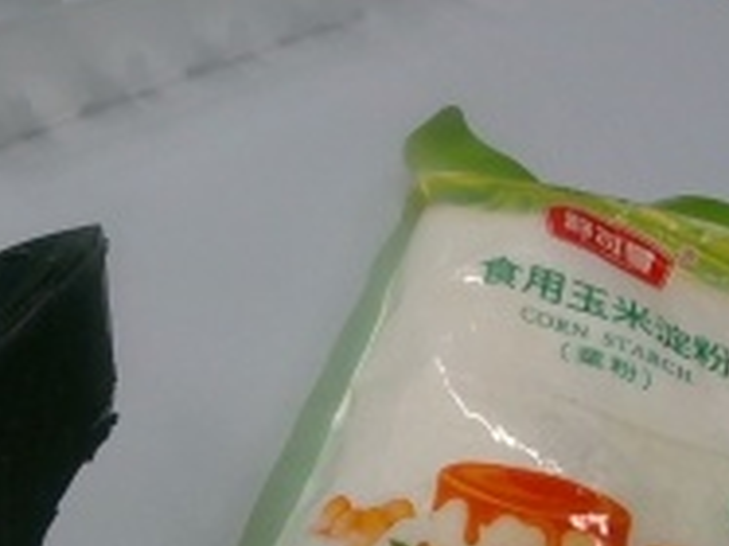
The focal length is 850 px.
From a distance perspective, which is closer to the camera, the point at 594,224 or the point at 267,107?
the point at 594,224

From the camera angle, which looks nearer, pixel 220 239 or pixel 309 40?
pixel 220 239

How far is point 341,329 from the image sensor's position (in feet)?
0.850

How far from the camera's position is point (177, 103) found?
1.143 ft

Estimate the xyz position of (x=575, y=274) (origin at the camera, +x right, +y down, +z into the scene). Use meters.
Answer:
(0.057, 0.000, 0.231)

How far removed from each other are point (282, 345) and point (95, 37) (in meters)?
0.146

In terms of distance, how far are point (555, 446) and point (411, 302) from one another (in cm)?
5.9

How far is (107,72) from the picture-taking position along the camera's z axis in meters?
0.328

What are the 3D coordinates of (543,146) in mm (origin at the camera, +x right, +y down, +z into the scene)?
(72, -51, 337)

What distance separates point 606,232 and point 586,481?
0.287 ft

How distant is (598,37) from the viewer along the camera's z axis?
40.8 centimetres

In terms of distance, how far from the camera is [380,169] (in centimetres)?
32.0

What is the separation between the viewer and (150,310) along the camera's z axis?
0.857ft

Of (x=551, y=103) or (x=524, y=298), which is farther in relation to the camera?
(x=551, y=103)

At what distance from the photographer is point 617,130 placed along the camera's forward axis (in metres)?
0.347

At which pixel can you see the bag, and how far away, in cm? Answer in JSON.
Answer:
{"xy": [547, 473], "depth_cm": 18.6}

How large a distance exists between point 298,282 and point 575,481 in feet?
0.389

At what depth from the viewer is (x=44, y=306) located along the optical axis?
0.251 feet
